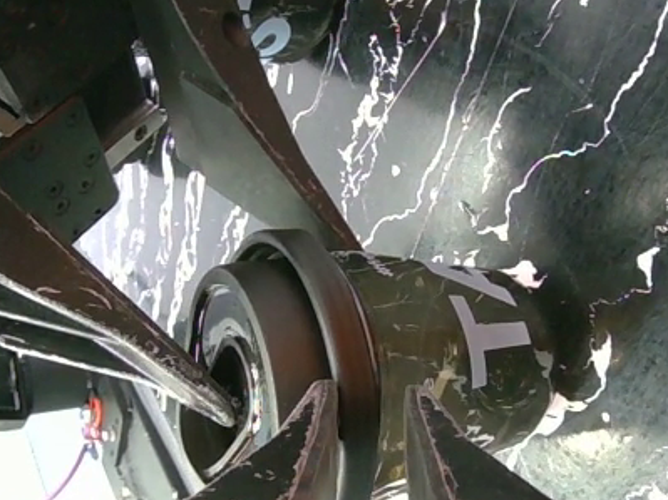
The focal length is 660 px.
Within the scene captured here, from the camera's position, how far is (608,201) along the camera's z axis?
0.665 ft

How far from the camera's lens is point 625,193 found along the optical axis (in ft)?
0.65

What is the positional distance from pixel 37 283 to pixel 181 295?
0.34 m

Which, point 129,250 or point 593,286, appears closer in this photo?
point 593,286

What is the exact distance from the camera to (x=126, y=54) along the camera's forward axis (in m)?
0.21

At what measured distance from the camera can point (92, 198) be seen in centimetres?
21.4

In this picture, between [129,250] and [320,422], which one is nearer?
[320,422]

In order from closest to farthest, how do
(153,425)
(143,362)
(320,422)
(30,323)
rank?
(320,422) → (143,362) → (30,323) → (153,425)

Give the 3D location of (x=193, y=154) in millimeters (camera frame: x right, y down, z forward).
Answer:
(-46, -31, 224)

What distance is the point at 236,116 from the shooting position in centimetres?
18.9

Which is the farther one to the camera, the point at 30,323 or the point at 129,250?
the point at 129,250

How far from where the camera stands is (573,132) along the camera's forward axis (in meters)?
0.21

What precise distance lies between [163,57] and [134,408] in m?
0.45

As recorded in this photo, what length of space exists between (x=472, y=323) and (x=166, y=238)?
37.2 centimetres

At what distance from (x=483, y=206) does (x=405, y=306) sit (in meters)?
0.09

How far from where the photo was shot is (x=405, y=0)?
0.928 ft

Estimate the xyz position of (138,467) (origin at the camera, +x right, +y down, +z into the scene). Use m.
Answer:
(-0.173, 0.193, 0.577)

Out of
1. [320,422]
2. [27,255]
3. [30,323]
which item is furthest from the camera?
[30,323]

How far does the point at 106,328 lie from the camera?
16.1 cm

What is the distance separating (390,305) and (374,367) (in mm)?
23

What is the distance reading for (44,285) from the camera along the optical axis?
0.504ft

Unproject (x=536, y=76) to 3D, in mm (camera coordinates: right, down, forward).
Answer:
(70, -59, 226)

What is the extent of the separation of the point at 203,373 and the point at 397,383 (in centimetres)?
5.4
